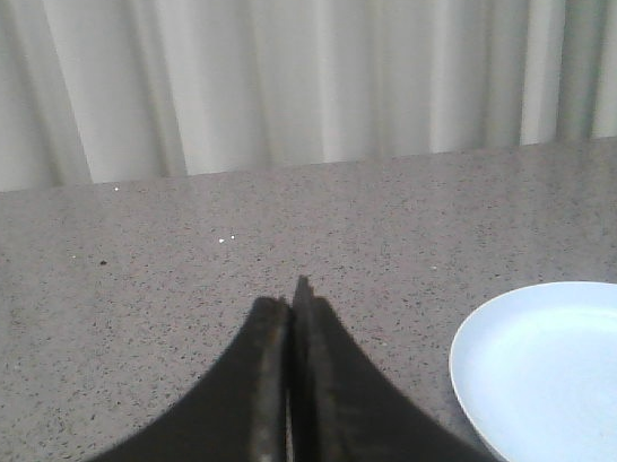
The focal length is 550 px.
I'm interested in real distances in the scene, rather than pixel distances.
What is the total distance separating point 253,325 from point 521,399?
28.1 centimetres

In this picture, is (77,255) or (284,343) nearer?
(284,343)

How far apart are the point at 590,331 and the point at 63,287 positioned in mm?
426

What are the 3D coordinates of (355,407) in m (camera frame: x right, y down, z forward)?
(0.006, 0.024, 0.077)

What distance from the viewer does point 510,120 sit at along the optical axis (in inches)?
26.94

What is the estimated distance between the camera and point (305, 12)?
61.9cm

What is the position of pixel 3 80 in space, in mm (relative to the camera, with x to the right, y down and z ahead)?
(-367, -181, 658)

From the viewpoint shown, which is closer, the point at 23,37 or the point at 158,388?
the point at 158,388

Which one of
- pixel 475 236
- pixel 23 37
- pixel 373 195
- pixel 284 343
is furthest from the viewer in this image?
pixel 23 37

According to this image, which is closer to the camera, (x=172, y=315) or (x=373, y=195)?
(x=172, y=315)

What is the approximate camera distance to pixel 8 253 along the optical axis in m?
0.57

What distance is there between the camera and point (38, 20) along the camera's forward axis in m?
0.62

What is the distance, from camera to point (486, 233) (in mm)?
508

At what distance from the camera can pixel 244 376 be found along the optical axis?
0.09 m

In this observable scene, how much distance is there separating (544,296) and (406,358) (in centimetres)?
10.9

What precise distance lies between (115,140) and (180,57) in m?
0.14

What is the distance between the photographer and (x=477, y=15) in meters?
0.62

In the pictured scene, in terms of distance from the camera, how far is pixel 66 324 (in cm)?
44.8

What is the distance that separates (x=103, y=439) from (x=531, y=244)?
1.202 feet

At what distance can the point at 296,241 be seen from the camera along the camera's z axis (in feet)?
1.74

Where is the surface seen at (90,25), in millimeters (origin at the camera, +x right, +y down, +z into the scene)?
(-251, -237, 629)

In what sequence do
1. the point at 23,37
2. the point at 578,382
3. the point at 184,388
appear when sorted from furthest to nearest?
the point at 23,37 → the point at 184,388 → the point at 578,382

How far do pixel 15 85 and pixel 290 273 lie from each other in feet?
1.45
